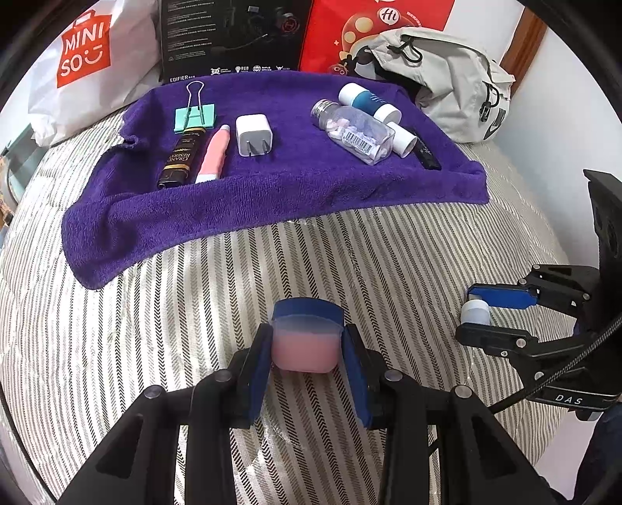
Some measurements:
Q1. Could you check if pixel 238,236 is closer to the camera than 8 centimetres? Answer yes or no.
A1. no

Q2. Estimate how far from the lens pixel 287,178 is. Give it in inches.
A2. 5.1 inches

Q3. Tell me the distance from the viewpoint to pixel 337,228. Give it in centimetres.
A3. 16.5 centimetres

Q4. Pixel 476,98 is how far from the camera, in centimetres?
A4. 20.7 centimetres

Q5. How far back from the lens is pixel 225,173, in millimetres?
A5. 166 millimetres

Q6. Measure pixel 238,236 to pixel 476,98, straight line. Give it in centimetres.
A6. 36.7 centimetres

